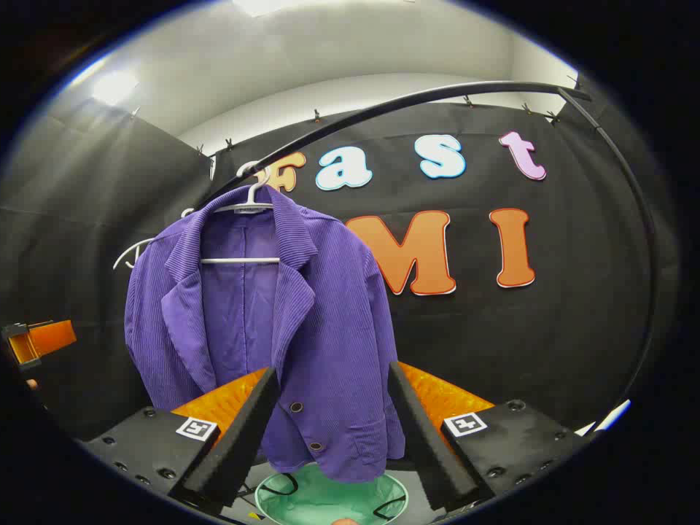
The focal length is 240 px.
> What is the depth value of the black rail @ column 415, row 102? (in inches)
8.6 inches
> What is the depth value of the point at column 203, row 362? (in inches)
10.2 inches
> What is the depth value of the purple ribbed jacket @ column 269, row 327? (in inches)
12.8 inches
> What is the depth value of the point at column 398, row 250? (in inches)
31.9 inches
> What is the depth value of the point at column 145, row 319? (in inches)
9.9 inches
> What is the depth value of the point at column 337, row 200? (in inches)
35.3 inches
